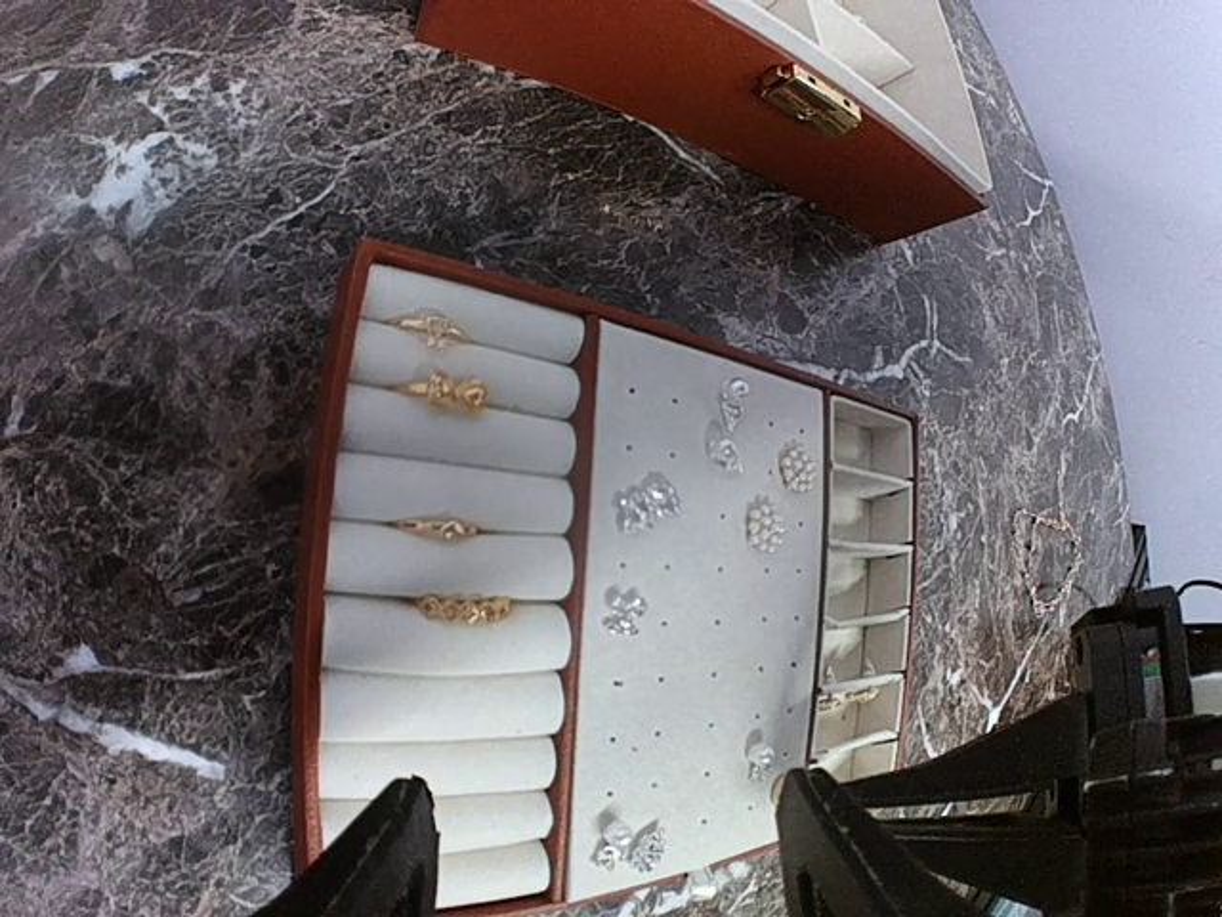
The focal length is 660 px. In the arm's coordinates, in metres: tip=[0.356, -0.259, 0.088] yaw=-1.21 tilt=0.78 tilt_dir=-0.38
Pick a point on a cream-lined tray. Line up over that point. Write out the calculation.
Cream-lined tray: at (638, 660)
Spot straight below the gripper: (481, 732)
Gap right in the picture ≈ 0.042 m
Gap up in the picture ≈ 0.013 m
Picture right, in the arm's axes = (cos(yaw), sin(yaw)) = (cos(-1.21), sin(-1.21)) = (0.353, -0.936)
Picture up, in the arm's axes = (-sin(yaw), cos(yaw)) = (0.936, 0.353)
Move = gap right · picture right + gap up · picture up = 0.042 · (0.353, -0.936) + 0.013 · (0.936, 0.353) = (0.027, -0.035) m
New position = tip + move = (0.356, -0.259) + (0.027, -0.035) = (0.383, -0.294) m
Distance to move = √(0.027² + (-0.035)²) = 0.044 m
Lined up already (within 0.02 m)? 0.044 ≥ 0.02, so no
